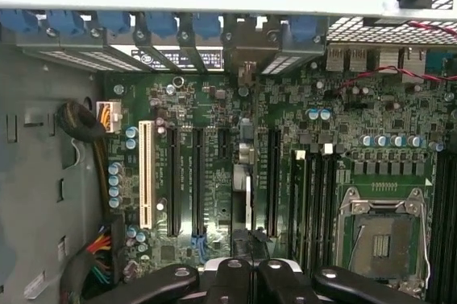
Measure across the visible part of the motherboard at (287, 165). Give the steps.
Real size: about 28.7 cm
Edges: (109, 154), (453, 177)
Size in pixels = sqrt((453 - 109)^2 + (177 - 154)^2) = 345 px
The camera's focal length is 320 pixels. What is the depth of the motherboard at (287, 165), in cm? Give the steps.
Distance = focal length * real size / size in pixels = 320 * 28.7 / 345 = 26.6 cm
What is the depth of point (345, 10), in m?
0.106
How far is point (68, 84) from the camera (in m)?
0.210
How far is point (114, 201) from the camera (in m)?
0.255
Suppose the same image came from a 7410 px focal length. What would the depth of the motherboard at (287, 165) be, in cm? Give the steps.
Distance = focal length * real size / size in pixels = 7410 * 28.7 / 345 = 616.4 cm
